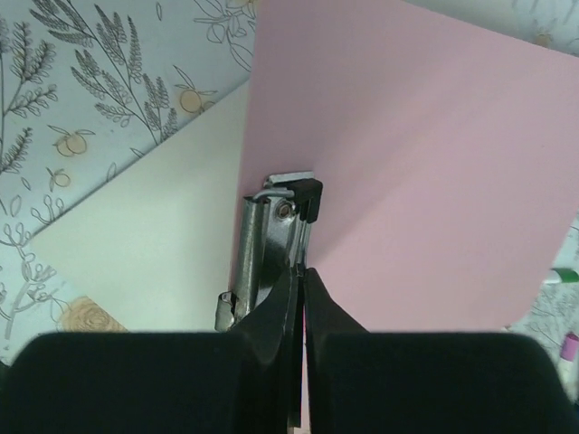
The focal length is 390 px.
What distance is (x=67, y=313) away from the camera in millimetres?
229

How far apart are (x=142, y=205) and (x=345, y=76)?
0.13 m

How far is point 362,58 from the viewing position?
0.19 metres

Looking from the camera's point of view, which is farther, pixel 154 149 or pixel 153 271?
pixel 153 271

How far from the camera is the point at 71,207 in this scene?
208 millimetres

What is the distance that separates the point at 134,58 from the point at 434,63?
0.15 meters

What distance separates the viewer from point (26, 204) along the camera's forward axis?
201 millimetres

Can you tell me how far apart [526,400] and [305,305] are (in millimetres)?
75

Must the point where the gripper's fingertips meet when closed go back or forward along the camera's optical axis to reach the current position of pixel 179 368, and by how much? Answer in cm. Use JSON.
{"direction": "back", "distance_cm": 11.6}

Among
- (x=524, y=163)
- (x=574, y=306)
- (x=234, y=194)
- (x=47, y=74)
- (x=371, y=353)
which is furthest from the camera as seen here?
(x=574, y=306)

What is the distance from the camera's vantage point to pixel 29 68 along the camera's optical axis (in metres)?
0.18

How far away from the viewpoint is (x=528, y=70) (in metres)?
0.23

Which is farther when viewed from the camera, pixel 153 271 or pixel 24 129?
pixel 153 271

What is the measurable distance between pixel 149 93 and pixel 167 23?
34mm

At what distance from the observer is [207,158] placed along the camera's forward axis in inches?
8.46

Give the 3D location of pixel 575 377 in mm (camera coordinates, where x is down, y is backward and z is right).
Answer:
(200, -461, 357)

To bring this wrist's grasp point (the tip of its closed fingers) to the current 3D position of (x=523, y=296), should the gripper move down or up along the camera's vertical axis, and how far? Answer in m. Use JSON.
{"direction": "down", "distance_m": 0.050}

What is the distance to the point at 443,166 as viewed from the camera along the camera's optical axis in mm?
236

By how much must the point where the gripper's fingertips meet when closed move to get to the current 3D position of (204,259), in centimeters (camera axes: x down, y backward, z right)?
(0.5, -8.5, -5.5)

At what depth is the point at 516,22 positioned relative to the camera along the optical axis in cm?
24.5

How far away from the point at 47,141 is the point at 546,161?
31.5 cm

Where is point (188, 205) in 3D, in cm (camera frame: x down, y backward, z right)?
(-0.6, -22.0, -5.6)

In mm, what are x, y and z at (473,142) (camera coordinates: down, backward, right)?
(-47, -239, 116)

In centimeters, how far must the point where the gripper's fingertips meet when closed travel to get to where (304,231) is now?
1.6

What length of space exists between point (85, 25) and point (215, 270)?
0.463ft

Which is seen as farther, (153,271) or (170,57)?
(153,271)

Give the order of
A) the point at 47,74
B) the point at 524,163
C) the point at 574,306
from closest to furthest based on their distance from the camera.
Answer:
the point at 47,74
the point at 524,163
the point at 574,306
